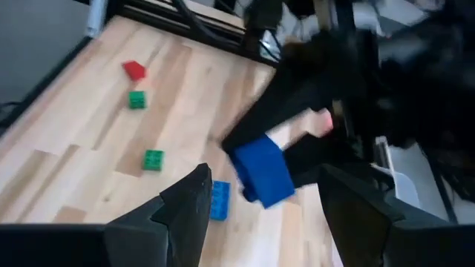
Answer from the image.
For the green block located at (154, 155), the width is 3 cm.
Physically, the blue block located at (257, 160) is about 4 cm in length.
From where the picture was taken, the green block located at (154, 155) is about 42 cm away.
